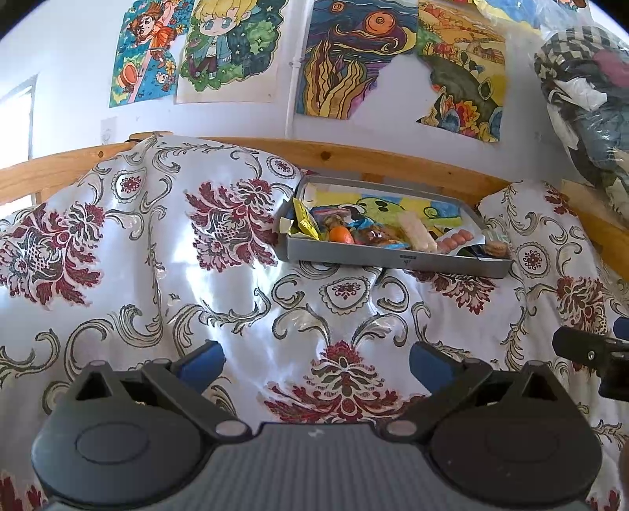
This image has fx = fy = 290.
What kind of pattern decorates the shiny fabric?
It has dark red floral motifs with gold-toned scrolling swirls on a pale background.
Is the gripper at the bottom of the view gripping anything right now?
No, its jaws are open and nothing is held between them.
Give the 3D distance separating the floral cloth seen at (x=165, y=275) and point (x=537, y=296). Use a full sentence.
In the real scene, the floral cloth seen at (x=165, y=275) and point (x=537, y=296) are separated by 20.0 in, point to point.
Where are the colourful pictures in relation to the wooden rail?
The colourful pictures are on the wall above the wooden rail.
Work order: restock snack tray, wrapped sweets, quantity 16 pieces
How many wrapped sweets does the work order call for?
16 pieces
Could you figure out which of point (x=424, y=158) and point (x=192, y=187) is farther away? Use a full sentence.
Of point (x=424, y=158) and point (x=192, y=187), the more remote from the camera is point (x=424, y=158).
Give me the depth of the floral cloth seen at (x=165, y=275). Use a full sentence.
The distance from the camera to the floral cloth seen at (x=165, y=275) is 10.9 in.
